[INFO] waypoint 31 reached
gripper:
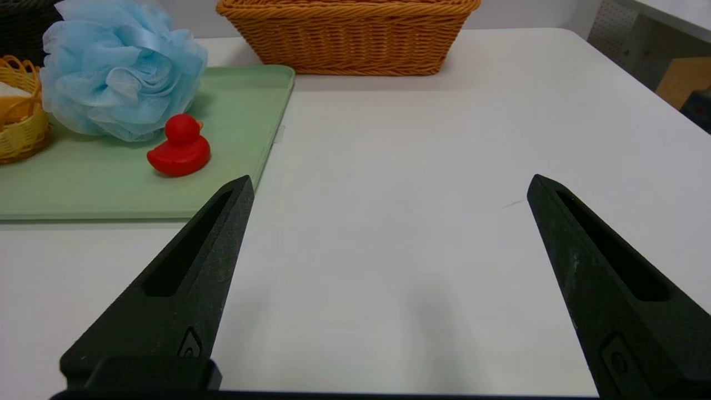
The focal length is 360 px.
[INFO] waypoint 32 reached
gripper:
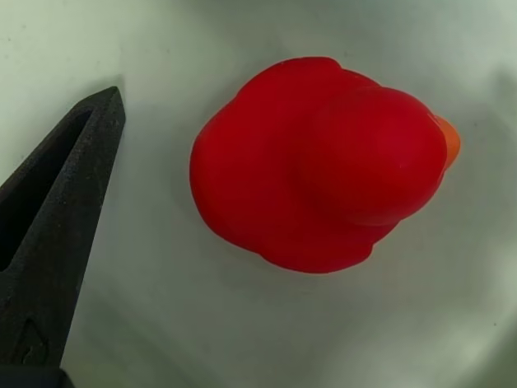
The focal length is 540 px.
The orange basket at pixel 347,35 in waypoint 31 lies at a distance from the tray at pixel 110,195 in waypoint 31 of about 28.5 centimeters.
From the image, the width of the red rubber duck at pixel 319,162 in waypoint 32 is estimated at 4.5 centimeters.
